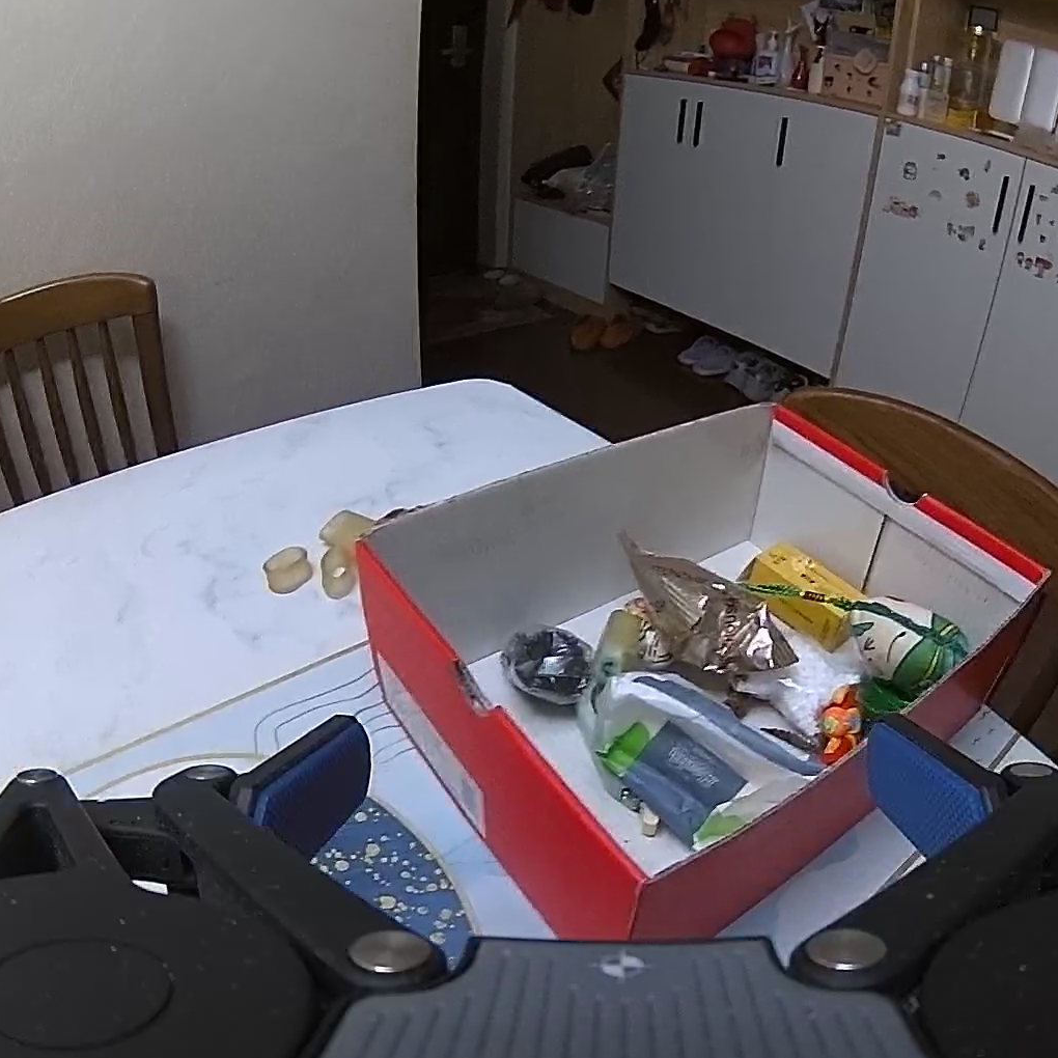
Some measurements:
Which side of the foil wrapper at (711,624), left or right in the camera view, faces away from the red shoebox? right
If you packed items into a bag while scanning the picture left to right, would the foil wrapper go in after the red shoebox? yes
